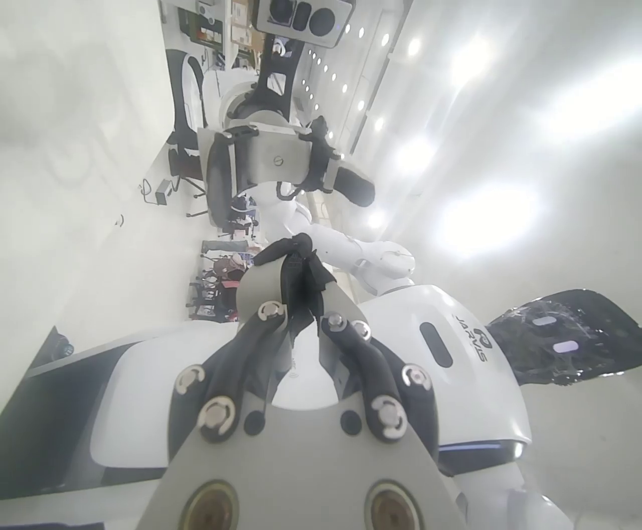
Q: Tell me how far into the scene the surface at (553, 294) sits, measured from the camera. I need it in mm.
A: 474 mm
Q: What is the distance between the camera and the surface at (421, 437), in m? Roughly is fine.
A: 0.06 m
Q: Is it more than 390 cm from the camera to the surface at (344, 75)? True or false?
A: true
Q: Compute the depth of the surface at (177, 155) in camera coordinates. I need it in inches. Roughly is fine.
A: 97 in
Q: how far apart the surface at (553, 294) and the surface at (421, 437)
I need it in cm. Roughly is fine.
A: 64 cm
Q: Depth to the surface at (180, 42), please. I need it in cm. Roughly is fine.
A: 234 cm
